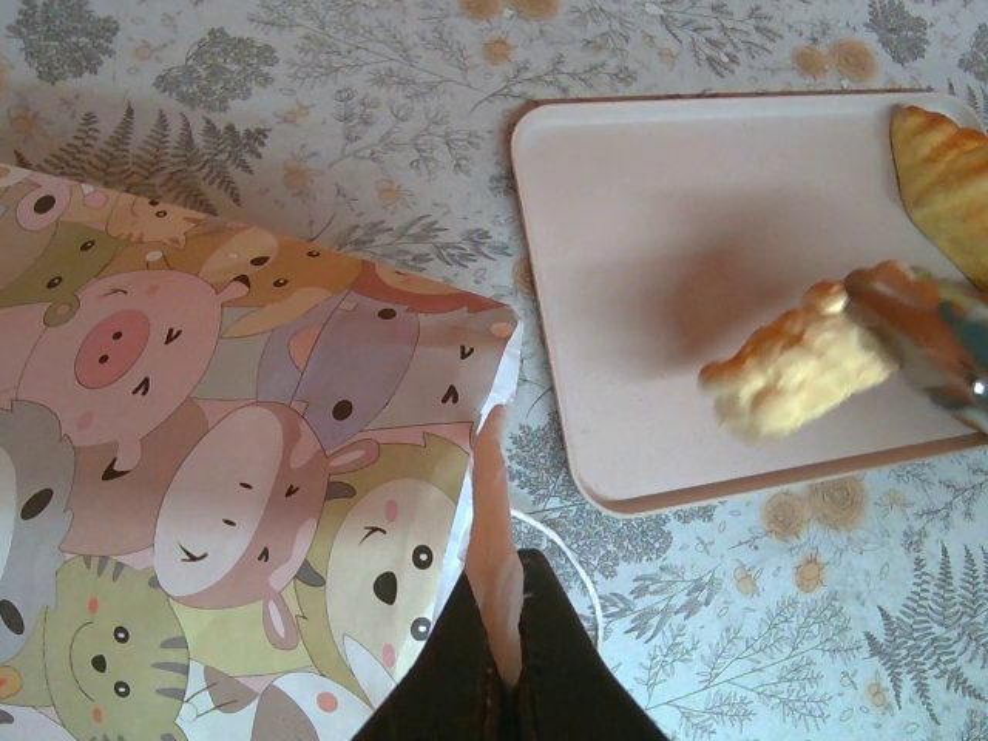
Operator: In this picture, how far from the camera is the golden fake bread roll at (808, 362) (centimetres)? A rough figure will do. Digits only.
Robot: 32
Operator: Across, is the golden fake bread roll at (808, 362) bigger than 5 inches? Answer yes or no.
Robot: no
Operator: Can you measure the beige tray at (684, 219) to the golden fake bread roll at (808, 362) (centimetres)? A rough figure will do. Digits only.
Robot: 14
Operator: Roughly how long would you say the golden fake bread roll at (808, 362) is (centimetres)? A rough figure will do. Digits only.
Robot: 9
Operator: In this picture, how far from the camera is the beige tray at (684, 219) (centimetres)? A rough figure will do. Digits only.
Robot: 41
